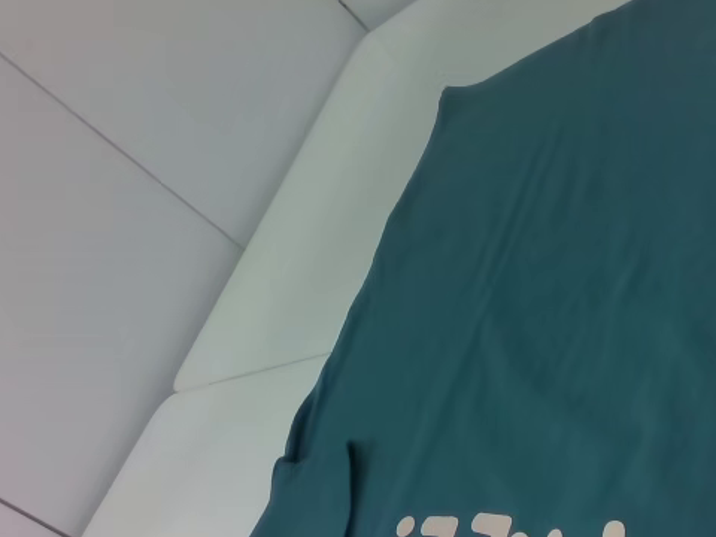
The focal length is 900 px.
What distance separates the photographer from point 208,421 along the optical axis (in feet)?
2.85

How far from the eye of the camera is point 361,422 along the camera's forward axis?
0.65 meters

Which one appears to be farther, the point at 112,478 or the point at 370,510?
the point at 112,478

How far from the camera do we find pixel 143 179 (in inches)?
42.58

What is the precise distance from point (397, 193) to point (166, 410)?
13.61 inches

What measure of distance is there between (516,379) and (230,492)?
303mm

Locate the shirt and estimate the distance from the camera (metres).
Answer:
(639, 318), 0.490 metres

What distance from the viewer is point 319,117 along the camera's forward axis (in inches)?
48.81

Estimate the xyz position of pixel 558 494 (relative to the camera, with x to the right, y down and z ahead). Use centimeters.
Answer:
(10.2, 11.5, 45.1)

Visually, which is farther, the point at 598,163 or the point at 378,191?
the point at 378,191

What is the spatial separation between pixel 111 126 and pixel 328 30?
388mm

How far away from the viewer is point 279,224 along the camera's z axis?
108.5 centimetres

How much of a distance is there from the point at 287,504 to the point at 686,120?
37.7cm

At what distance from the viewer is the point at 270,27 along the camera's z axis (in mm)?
1251

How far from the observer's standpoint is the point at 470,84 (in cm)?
90.4

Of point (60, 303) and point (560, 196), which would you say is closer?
point (560, 196)

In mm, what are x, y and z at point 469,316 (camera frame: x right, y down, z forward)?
(78, 34, 627)

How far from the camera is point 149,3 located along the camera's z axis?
1140 mm
